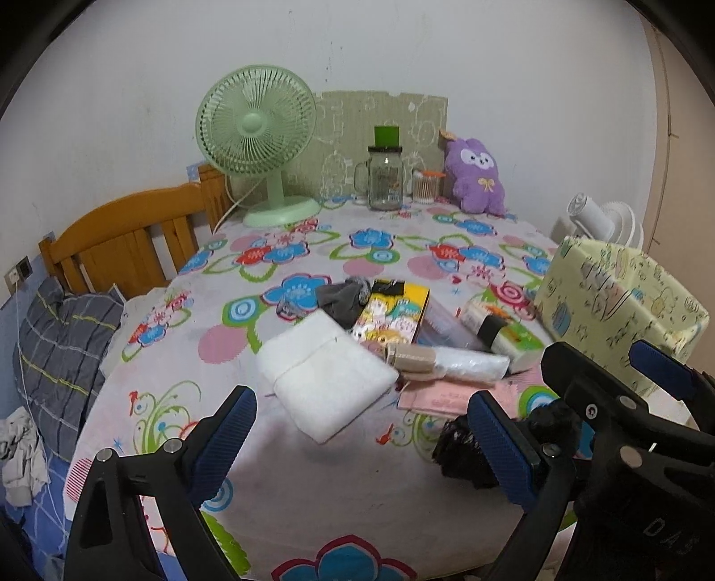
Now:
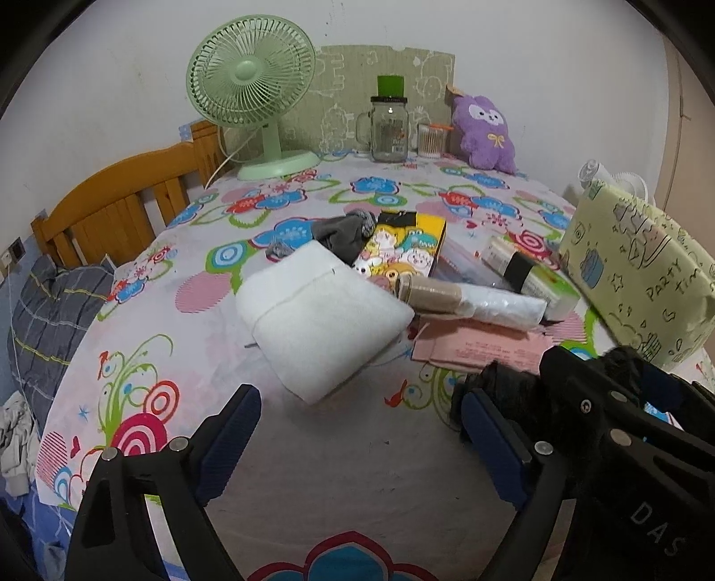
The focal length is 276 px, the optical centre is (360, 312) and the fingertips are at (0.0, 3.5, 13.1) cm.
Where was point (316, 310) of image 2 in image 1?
[323, 371]
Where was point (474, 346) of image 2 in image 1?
[448, 397]
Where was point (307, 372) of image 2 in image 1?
[317, 420]
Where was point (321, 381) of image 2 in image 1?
[328, 427]
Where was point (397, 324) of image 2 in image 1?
[385, 383]
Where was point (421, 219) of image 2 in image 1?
[408, 288]
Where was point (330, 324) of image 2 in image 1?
[334, 383]
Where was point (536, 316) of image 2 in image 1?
[499, 371]
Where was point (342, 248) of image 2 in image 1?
[343, 314]
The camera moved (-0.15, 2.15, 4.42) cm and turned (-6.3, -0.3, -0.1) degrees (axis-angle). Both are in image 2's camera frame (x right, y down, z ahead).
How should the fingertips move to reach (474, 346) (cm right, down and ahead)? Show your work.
Same point in image 1: (448, 397)
Lens distortion: small
Without the rotation = (448, 397) rotated by (6.3, 0.3, 0.1) degrees = (447, 365)
Shift in x = 447 - 474 = -27 px
Pixels from centre = 447 - 360 = 87 px
Depth = (focal length × move right - pixels from centre × move ahead) / shift = (276 × (-0.15) - 87 × 4.42) / (-27) = (-41.4 - 384.54) / (-27) = -425.94 / (-27) = 15.8 cm
Right of the camera ≈ 7.0 cm
Down from the camera ≈ 2.1 cm
Offset = (right, down, depth) - fingertips = (7.0, 2.1, 15.8) - (0.0, 3.5, 13.1) = (7.0, -1.4, 2.7) cm
Between the fingers? no
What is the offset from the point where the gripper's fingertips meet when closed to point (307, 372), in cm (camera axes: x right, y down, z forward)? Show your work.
Same point in image 1: (317, 420)
Lens distortion: too large to triangulate
Depth ≈ 12.7 cm
Right of the camera ≈ -2.5 cm
Down from the camera ≈ 2.9 cm
Offset = (right, down, depth) - fingertips = (-2.5, 2.9, 12.7) - (0.0, 3.5, 13.1) = (-2.5, -0.6, -0.4) cm
Between the fingers? maybe
